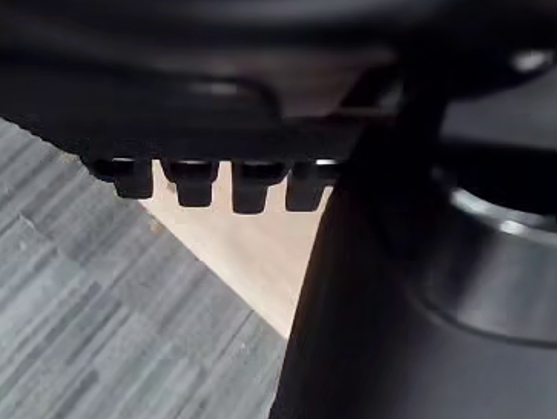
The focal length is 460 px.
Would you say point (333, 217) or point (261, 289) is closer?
point (333, 217)

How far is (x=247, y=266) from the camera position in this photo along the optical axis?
1.971 feet

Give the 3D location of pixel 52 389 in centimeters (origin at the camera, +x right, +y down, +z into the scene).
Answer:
(-26.6, 21.1, 49.8)

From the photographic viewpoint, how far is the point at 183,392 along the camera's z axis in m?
0.577

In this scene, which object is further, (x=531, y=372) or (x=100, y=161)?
(x=100, y=161)

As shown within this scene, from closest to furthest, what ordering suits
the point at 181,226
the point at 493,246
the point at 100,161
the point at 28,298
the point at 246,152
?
the point at 493,246 < the point at 246,152 < the point at 100,161 < the point at 28,298 < the point at 181,226

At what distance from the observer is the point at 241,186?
111 mm

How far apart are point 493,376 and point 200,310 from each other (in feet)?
1.950

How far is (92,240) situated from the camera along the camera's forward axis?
0.555 metres

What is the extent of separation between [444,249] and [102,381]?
57.5 centimetres

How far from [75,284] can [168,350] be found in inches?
5.76

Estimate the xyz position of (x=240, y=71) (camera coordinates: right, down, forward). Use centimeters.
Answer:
(-0.4, -1.4, 4.9)

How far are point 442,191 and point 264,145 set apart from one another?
0.031m

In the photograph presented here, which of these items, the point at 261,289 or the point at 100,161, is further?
the point at 261,289

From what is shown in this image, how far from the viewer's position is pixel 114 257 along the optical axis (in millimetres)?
565

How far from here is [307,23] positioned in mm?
45

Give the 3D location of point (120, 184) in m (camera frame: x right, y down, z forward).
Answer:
(-0.042, -0.007, 0.118)

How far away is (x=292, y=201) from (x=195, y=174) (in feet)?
0.083

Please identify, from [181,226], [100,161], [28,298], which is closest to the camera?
[100,161]

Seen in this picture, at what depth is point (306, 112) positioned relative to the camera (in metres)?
0.057

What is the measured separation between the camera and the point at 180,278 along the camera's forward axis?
606mm

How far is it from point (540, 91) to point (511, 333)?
0.078 ft

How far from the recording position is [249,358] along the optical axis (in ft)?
2.088
